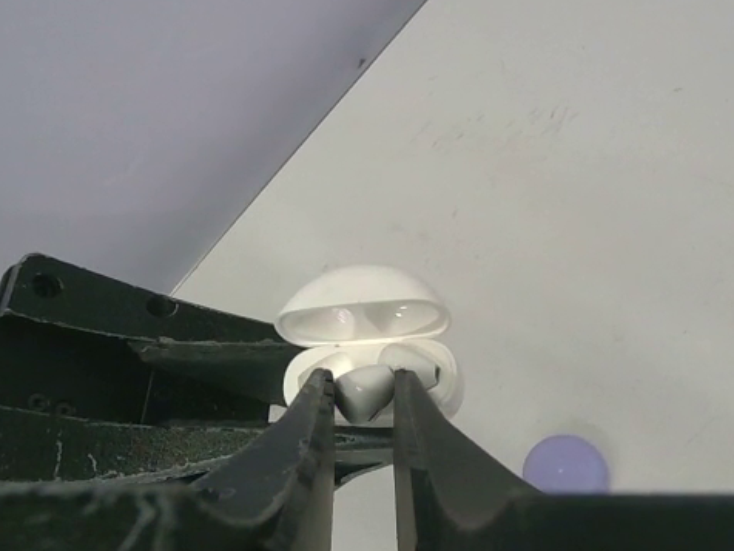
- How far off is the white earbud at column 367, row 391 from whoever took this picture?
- about 15.1 cm
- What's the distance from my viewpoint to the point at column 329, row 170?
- about 63.5 cm
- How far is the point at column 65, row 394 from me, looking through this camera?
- about 17.8 cm
